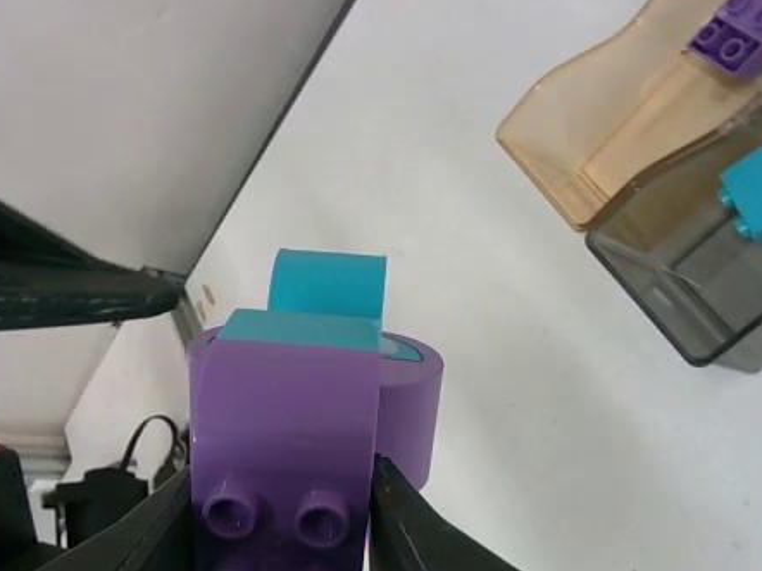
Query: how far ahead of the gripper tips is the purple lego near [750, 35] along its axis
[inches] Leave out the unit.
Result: 8.9
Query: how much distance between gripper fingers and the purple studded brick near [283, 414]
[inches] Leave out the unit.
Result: 1.3
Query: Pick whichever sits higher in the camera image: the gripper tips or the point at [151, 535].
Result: the gripper tips
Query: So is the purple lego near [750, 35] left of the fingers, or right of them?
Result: right
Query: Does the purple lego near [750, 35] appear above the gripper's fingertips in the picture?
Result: yes
